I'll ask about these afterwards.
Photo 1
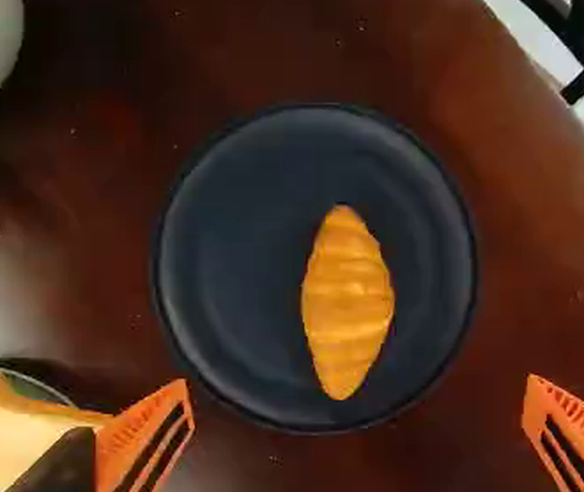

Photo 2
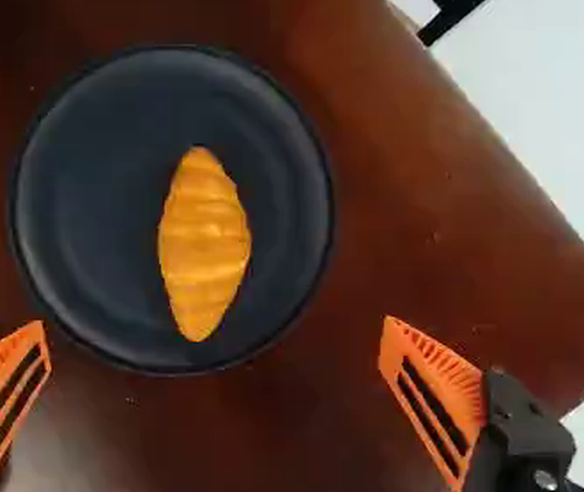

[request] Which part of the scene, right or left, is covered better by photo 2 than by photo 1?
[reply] right
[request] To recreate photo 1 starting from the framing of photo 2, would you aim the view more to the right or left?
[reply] left
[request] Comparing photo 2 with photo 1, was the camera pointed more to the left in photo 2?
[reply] no
